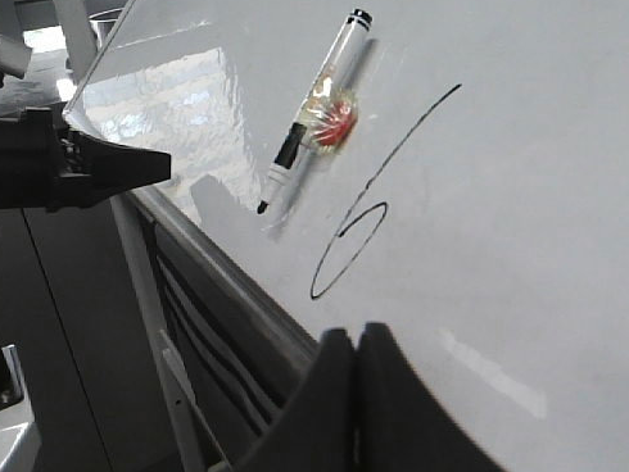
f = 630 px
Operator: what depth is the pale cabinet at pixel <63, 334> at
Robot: It's 45.5 in away.
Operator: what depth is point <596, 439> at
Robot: It's 8.5 in away.
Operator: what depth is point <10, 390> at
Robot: It's 19.8 in away.
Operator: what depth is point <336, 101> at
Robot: It's 15.1 in away.
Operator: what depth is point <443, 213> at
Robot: It's 12.1 in away.
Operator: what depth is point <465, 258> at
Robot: It's 11.3 in away.
